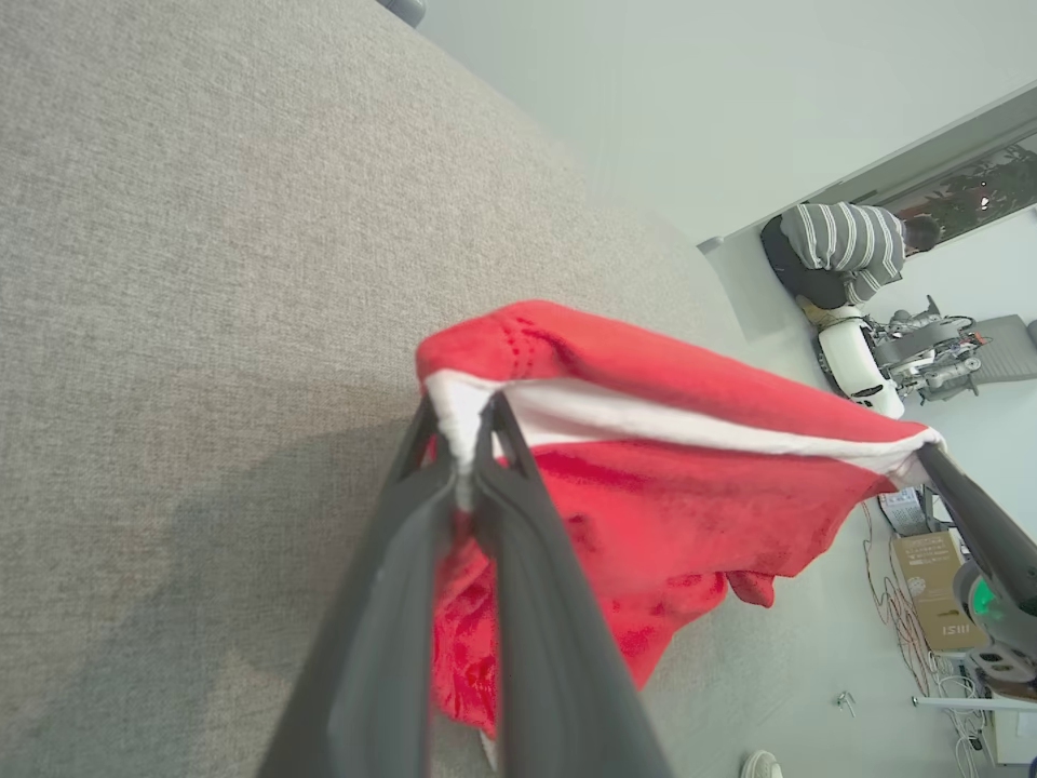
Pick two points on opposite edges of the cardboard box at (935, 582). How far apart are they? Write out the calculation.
Physical span ≈ 49.2 cm
Endpoints: (920, 535), (958, 651)
Span in the image = √((958 − 920)² + (651 − 535)²) = 122 px
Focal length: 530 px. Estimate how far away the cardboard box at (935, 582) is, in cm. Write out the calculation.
Depth = focal length × physical span / span in the image = 530 × 49.2 / 122 = 213.7 cm
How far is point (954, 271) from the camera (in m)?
2.644
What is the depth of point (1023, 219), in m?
2.529
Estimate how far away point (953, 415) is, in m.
2.634
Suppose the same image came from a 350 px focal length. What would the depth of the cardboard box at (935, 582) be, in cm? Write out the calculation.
Depth = focal length × physical span / span in the image = 350 × 49.2 / 122 = 141.1 cm
